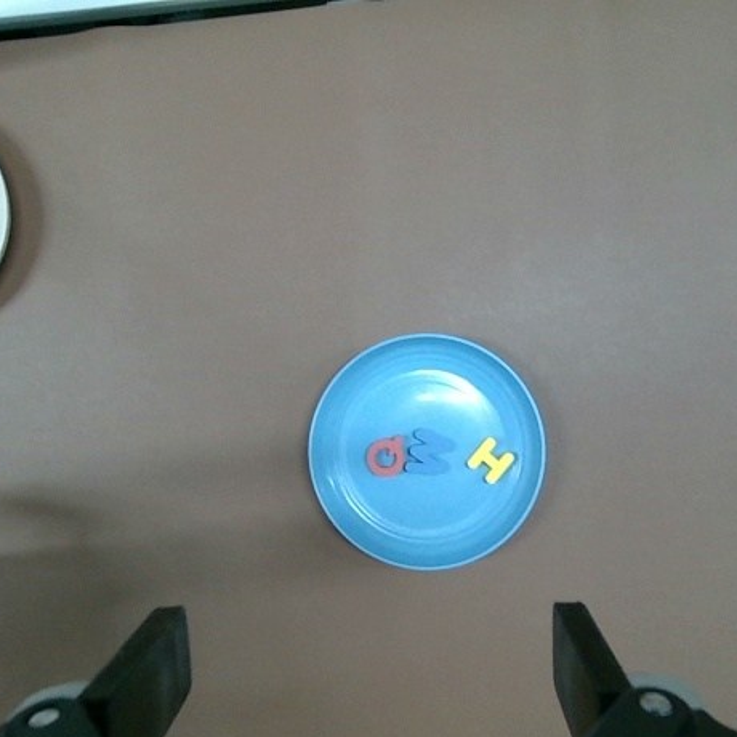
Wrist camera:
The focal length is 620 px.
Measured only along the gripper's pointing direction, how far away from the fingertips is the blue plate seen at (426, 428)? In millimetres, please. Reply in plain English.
The forward offset of the blue plate from the gripper's fingertips along the gripper's pointing direction is 370mm.

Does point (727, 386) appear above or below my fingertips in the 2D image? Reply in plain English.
Point (727, 386) appears above the fingertips in the 2D image.

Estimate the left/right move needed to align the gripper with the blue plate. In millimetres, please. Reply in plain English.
The left/right gap between the gripper fingers and the blue plate measures 26mm right.

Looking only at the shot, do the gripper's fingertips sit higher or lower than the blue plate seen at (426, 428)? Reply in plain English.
The gripper's fingertips are lower in the shot.

